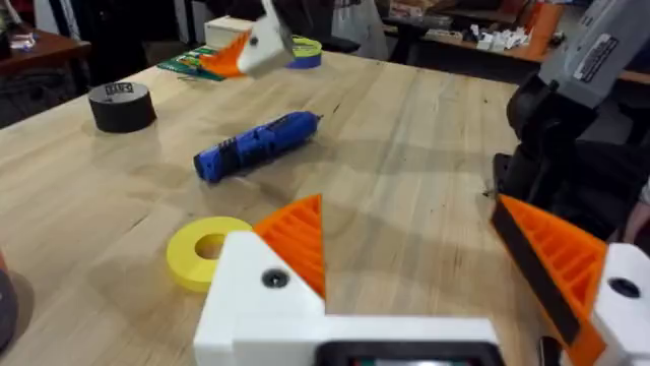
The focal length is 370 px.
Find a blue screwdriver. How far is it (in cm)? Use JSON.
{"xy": [254, 147], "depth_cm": 49.7}
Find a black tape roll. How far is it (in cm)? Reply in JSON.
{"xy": [121, 105], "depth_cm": 53.9}
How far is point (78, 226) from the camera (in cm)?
39.5
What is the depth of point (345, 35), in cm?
153.9
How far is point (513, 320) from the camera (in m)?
0.340
